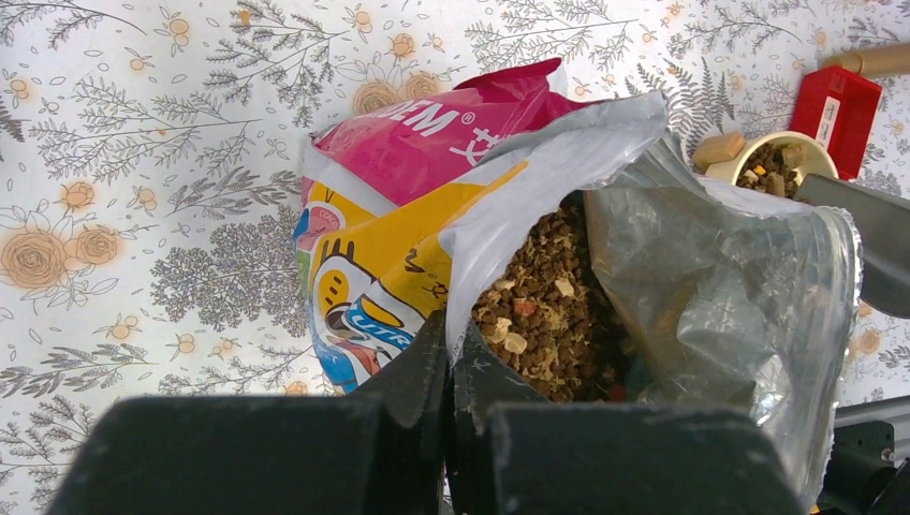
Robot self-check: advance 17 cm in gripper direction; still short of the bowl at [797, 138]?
Yes.

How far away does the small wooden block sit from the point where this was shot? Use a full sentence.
The small wooden block is at a depth of 41.9 cm.

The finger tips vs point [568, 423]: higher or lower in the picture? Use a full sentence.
In the picture, the finger tips appear higher than point [568, 423].

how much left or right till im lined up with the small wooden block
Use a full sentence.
The lateral move that lines the hand up with the small wooden block is 24.1 cm right.

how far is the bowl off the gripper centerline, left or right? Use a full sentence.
The left/right displacement of the bowl relative to the tool tip is 31.5 cm right.

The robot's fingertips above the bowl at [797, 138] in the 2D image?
No.

